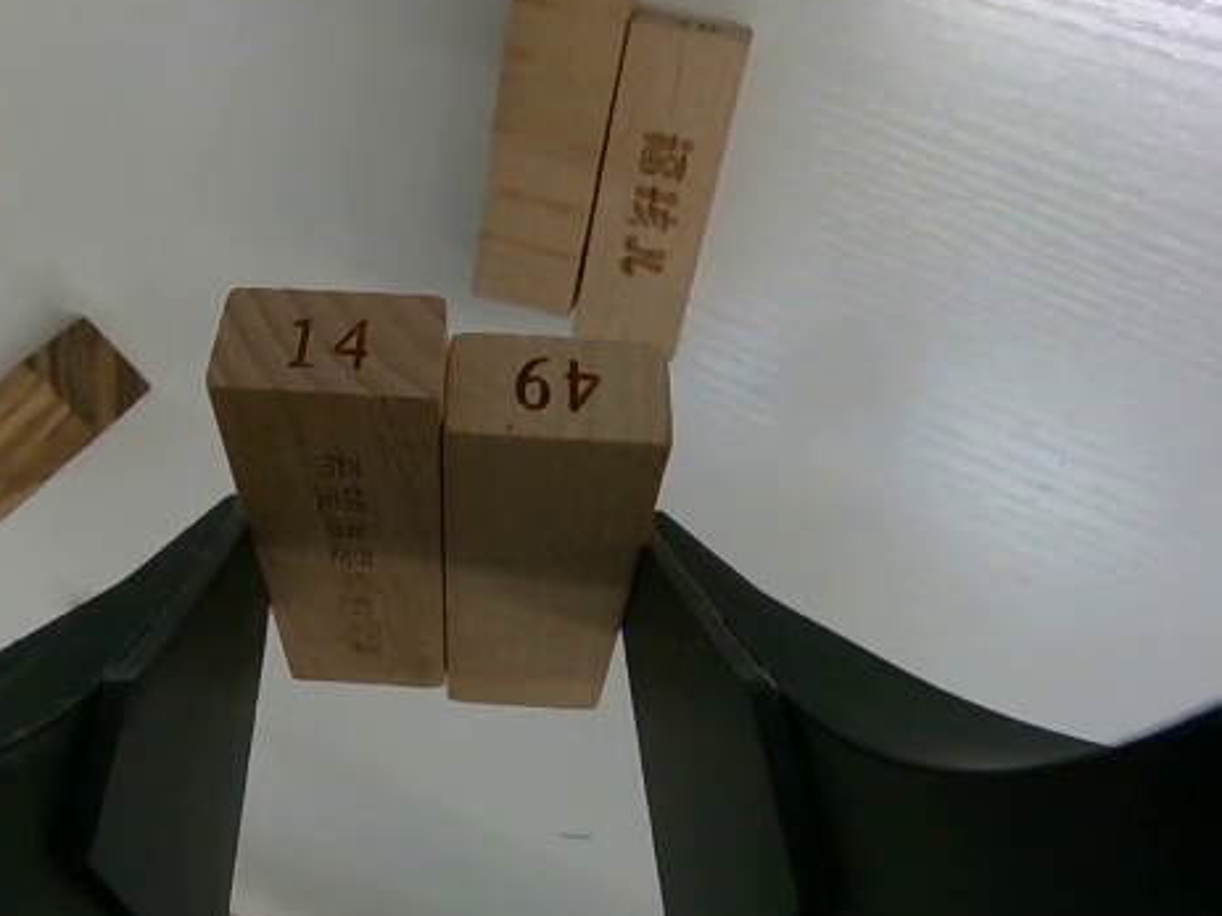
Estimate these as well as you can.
Give me the width of the short light-tan wooden block at pixel <320, 376>, please. I need it in inches. Number only.
0.9
Depth-wise, the tiny cube at pixel <75, 386> or the short light-tan wooden block at pixel <320, 376>: which comes first?
short light-tan wooden block
Estimate how far the tiny cube at pixel <75, 386> lies from the short light-tan wooden block at pixel <320, 376> in the physical scene. I need it in inches. Number only.
8.0
